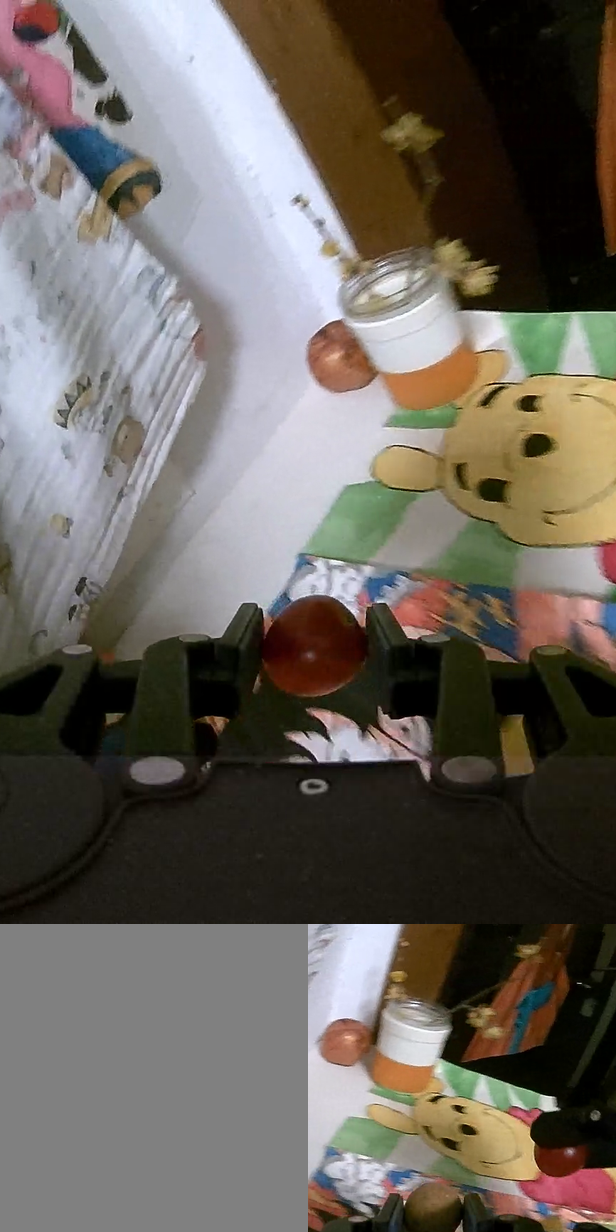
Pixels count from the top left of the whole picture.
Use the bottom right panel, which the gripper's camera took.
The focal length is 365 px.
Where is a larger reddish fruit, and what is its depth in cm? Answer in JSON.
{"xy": [344, 1043], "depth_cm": 45.2}
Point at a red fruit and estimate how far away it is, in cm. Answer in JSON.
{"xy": [560, 1159], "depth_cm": 17.7}
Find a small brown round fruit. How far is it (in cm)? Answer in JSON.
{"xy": [432, 1213], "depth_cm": 13.0}
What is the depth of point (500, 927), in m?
0.665
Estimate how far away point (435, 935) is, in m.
0.451
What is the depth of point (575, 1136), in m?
0.164
